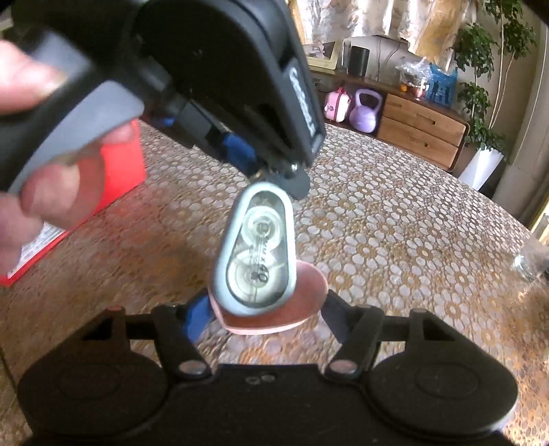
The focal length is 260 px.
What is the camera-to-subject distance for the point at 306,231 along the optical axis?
0.230m

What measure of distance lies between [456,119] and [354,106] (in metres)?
0.627

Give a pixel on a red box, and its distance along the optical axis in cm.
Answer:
(117, 175), 22.8 cm

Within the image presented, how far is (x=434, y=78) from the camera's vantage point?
3.725ft

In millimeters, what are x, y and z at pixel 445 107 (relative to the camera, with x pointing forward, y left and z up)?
(1202, -1131, 814)

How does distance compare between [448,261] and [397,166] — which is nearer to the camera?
[448,261]

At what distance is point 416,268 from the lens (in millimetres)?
206

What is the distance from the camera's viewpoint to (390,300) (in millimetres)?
178

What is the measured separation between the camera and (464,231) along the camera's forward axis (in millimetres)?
255

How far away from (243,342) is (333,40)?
1796 millimetres

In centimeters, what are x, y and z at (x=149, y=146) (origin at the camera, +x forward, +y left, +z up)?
(34.4, 18.4, 13.4)

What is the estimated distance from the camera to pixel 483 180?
45.50 inches

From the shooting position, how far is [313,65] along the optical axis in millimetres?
1474

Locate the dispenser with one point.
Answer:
[256,250]

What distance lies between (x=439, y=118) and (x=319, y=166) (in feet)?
4.208

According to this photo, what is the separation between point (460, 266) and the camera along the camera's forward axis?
21.1cm

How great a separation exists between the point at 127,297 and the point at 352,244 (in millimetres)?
192

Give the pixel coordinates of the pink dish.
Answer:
(275, 316)

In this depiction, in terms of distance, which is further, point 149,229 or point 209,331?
point 149,229

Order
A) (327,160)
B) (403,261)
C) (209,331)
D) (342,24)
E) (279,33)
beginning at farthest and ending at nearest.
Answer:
(342,24), (327,160), (403,261), (209,331), (279,33)
